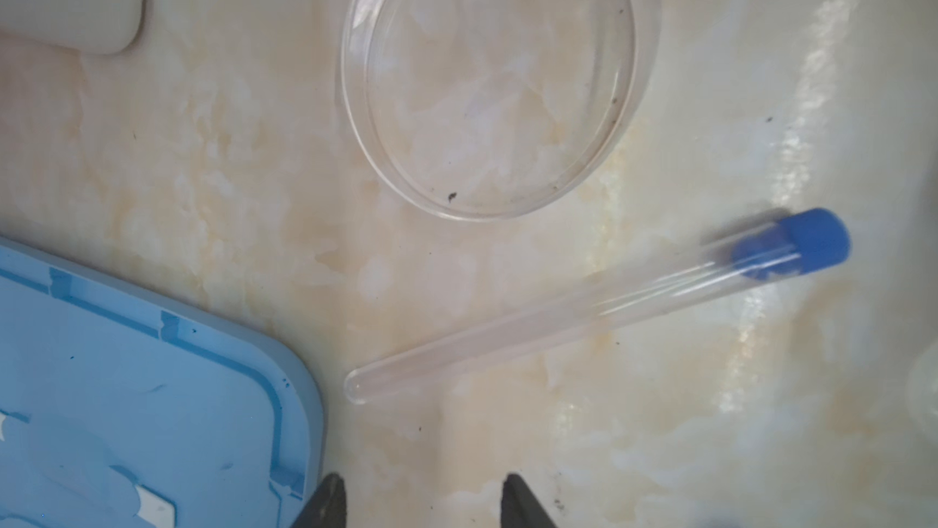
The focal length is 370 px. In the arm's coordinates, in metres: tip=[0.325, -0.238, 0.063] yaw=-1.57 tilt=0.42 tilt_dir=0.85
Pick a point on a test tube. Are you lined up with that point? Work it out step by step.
Test tube: pixel (798, 244)
Going straight down, the gripper lands at: (460, 393)
Gap right in the image ≈ 0.094 m
Gap up in the image ≈ 0.059 m
Image right, in the arm's axes = (cos(yaw), sin(yaw)) = (cos(-1.57), sin(-1.57)) = (0.001, -1.000)
Image up, in the arm's axes = (-sin(yaw), cos(yaw)) = (1.000, 0.001)
Move = gap right × image right + gap up × image up = 0.094 × (0.001, -1.000) + 0.059 × (1.000, 0.001) = (0.059, -0.094) m
New position = tip + move = (0.325, -0.238) + (0.059, -0.094) = (0.384, -0.332) m
Distance to move = √(0.059² + (-0.094)²) = 0.111 m
Lined up (within 0.02 m)? 0.111 ≥ 0.02, so no
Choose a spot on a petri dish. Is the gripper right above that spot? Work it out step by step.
Petri dish: pixel (497, 67)
Going straight down, the gripper lands at: (460, 393)
Gap right in the image ≈ 0.011 m
Gap up in the image ≈ 0.111 m
Image right, in the arm's axes = (cos(yaw), sin(yaw)) = (cos(-1.57), sin(-1.57)) = (0.001, -1.000)
Image up, in the arm's axes = (-sin(yaw), cos(yaw)) = (1.000, 0.001)
Move = gap right × image right + gap up × image up = 0.011 × (0.001, -1.000) + 0.111 × (1.000, 0.001) = (0.111, -0.011) m
New position = tip + move = (0.325, -0.238) + (0.111, -0.011) = (0.436, -0.249) m
Distance to move = √(0.111² + (-0.011)²) = 0.112 m
Lined up (within 0.02 m)? 0.112 ≥ 0.02, so no
